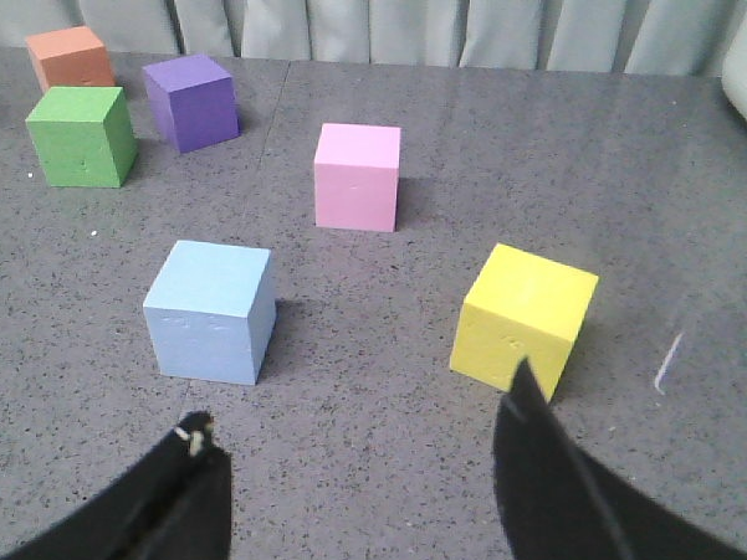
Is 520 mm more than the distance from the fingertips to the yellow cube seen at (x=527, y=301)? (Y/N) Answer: Y
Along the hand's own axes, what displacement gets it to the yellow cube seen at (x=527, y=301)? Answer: right 97 mm, down 58 mm, forward 220 mm
